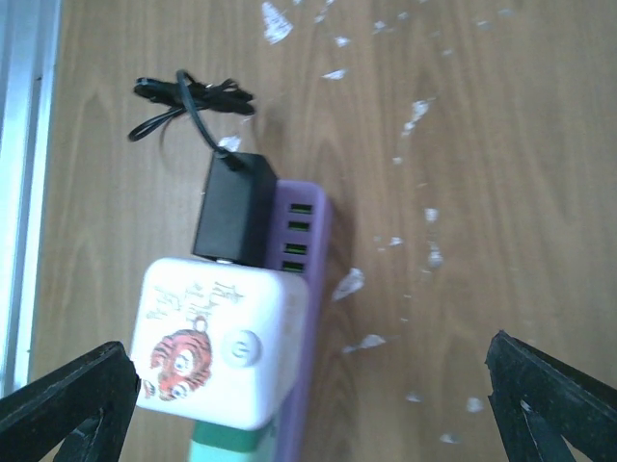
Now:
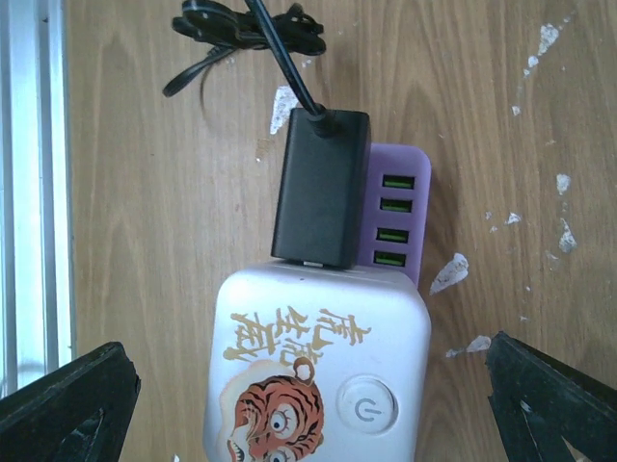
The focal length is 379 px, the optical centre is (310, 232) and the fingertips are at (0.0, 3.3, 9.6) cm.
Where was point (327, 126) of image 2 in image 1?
[231, 163]
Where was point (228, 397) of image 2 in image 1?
[146, 347]
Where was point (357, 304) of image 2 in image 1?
[238, 278]
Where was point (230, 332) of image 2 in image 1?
[152, 300]
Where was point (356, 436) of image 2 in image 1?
[232, 369]
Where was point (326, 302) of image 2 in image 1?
[218, 277]
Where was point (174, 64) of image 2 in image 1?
[142, 116]
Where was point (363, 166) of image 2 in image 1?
[263, 193]
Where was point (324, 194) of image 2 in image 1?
[231, 210]
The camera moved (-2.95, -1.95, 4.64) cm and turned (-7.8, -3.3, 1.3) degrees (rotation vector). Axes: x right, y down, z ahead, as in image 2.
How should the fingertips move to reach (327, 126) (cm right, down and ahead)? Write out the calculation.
In image 1: (231, 163)
Lens distortion: small
Without the rotation = (231, 163) rotated by (7.8, 3.3, -1.3) degrees = (249, 111)
Shift in x = 249 − 327 = -78 px
Pixels from centre = 249 − 310 = -61 px
Depth = (focal length × move right − pixels from centre × move ahead) / shift = (379 × (-2.95) − (-61) × 4.64) / (-78) = (-1118.05 − (-283.04)) / (-78) = -835.01 / (-78) = 10.7 cm
Right of the camera = (x − centre x) × depth / focal length = (327 − 310) × 10.7 / 379 = 0.5 cm
Down from the camera = (y − centre y) × depth / focal length = (126 − 232) × 10.7 / 379 = -3.0 cm
Offset = (right, down, depth) − fingertips = (0.5, -3.0, 10.7) − (0.0, 3.3, 9.6) = (0.5, -6.3, 1.1) cm
Between the fingers? no
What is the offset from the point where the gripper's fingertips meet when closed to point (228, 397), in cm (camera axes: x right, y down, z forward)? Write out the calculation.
In image 1: (146, 347)
Lens distortion: small
Without the rotation = (146, 347) rotated by (7.8, 3.3, -1.3) degrees = (178, 294)
Shift in y = 294 − 397 = -103 px
Pixels from centre = 294 − 232 = 62 px
Depth = (focal length × move down − pixels from centre × move ahead) / shift = (379 × (-1.95) − 62 × 4.64) / (-103) = (-739.05 − 287.68) / (-103) = -1026.73 / (-103) = 10.0 cm
Right of the camera = (x − centre x) × depth / focal length = (228 − 310) × 10.0 / 379 = -2.2 cm
Down from the camera = (y − centre y) × depth / focal length = (397 − 232) × 10.0 / 379 = 4.4 cm
Offset = (right, down, depth) − fingertips = (-2.2, 4.4, 10.0) − (0.0, 3.3, 9.6) = (-2.2, 1.1, 0.4) cm
Between the fingers? maybe
